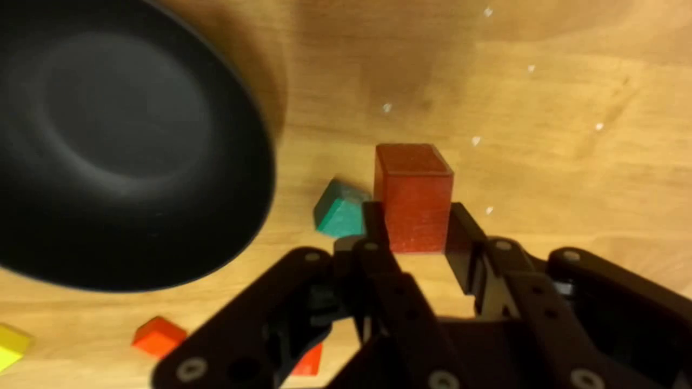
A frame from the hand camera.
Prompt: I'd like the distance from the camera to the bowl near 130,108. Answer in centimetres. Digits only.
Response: 23

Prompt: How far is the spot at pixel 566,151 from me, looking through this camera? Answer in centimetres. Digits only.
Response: 30

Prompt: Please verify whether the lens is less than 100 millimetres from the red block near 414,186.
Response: nope

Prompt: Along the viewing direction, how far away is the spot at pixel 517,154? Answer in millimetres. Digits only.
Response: 297

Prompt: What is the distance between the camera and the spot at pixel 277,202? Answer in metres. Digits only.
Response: 0.29

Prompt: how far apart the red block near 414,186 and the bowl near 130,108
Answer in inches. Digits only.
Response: 7

